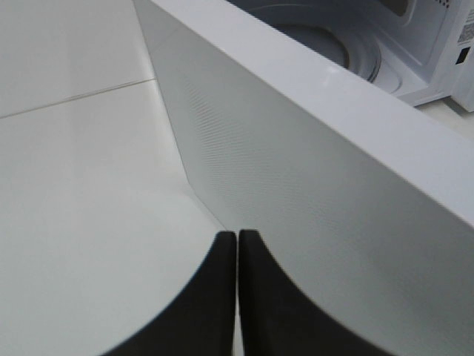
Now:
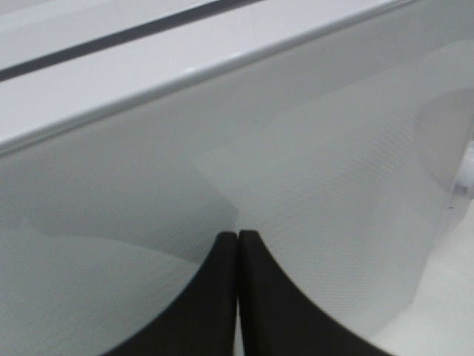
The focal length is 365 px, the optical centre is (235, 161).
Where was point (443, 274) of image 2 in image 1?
out of view
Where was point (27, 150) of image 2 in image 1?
out of view
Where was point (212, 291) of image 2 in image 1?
on the gripper
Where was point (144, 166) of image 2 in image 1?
out of view
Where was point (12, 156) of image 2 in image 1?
out of view
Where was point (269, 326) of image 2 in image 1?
on the gripper
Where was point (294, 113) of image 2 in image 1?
out of view
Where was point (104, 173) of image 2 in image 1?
out of view
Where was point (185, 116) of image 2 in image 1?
out of view
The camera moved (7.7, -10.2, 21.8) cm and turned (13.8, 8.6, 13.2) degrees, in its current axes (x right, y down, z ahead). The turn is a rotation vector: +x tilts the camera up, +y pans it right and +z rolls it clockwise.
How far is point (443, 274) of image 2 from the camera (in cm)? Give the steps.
Match in image 1: out of view, so can't triangulate
Depth: about 30.7 cm
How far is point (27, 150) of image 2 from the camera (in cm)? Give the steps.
Match in image 1: out of view, so can't triangulate
Depth: about 8.2 cm
